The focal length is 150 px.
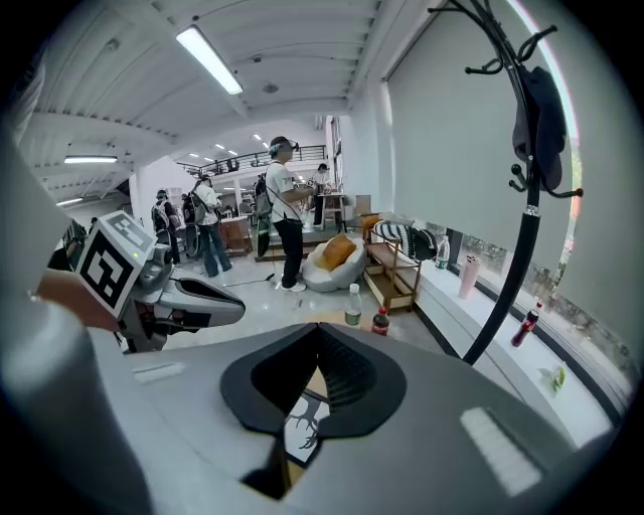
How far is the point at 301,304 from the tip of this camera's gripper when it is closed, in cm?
144.7

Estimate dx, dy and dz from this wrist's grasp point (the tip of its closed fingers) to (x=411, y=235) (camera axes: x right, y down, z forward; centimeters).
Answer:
(62.0, -17.2, 84.8)

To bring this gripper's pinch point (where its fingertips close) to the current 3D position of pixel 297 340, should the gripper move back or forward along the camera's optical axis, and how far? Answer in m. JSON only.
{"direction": "back", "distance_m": 0.025}

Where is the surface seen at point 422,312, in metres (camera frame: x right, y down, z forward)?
(0.836, 0.494, 1.087)

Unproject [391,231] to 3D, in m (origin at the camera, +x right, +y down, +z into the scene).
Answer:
(0.497, -0.151, 1.016)

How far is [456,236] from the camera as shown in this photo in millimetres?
961

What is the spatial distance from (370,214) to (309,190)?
0.686 meters

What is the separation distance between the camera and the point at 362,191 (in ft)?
7.548

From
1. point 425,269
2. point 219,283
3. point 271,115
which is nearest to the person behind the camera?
point 425,269

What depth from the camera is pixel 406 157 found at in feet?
4.329

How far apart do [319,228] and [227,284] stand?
2189 mm

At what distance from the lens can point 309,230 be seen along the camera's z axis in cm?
326.2

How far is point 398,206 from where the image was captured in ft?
5.414

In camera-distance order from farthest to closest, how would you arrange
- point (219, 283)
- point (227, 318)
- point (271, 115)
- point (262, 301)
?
point (271, 115)
point (219, 283)
point (262, 301)
point (227, 318)

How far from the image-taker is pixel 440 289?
0.869 meters

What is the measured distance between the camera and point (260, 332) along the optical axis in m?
1.146

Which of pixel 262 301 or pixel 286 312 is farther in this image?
pixel 262 301

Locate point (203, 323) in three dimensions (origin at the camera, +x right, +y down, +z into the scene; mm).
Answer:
(-135, 80, 139)

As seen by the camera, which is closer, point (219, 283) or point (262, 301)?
point (262, 301)

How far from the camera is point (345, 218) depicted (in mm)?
2989

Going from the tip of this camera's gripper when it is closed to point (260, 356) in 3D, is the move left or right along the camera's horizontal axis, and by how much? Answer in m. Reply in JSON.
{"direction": "left", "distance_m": 0.022}

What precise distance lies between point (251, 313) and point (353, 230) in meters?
1.824

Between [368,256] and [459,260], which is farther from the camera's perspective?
[368,256]

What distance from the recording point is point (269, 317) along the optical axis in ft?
4.293

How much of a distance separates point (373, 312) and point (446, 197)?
111.4cm

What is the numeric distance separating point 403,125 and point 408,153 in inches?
13.35

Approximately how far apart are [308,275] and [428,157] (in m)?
1.656
